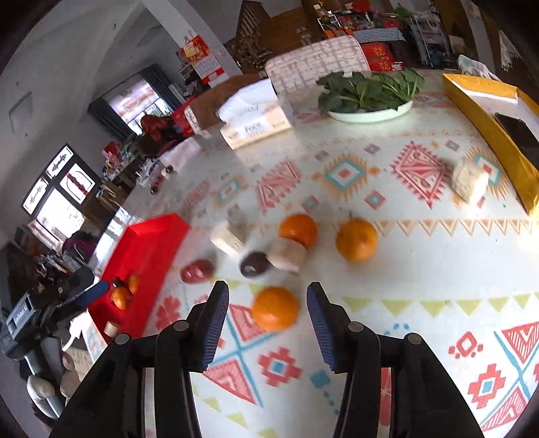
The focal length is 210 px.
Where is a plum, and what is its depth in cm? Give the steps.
Position in the image: (254, 264)
Endpoints: (240, 271), (266, 258)
Apparent span = sqrt((266 - 240)^2 + (271 - 258)^2) = 29 px
Physical span: about 2.7 cm
Depth = focal length * physical span / apparent span = 210 * 2.7 / 29 = 19.6 cm
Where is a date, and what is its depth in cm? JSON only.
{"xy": [197, 271], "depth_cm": 21.5}
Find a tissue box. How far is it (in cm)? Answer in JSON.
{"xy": [256, 125], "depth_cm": 36.1}
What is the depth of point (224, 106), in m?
0.377
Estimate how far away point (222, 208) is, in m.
0.306
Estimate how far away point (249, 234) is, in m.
0.241
